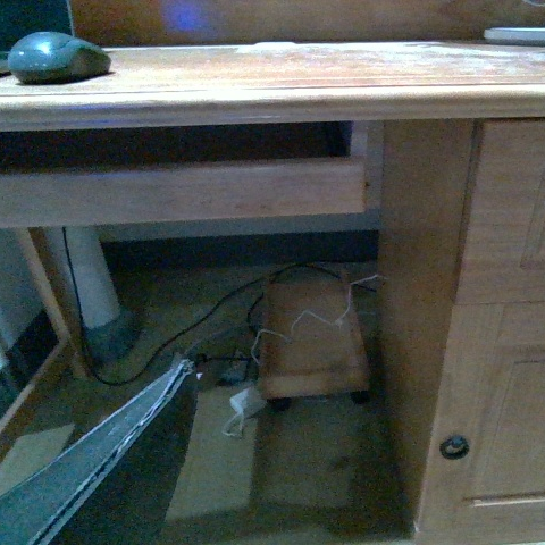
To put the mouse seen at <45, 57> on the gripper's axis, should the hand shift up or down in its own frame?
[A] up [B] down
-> A
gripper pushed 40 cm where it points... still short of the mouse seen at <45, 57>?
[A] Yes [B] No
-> B
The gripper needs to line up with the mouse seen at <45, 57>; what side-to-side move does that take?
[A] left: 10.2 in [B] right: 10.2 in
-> A
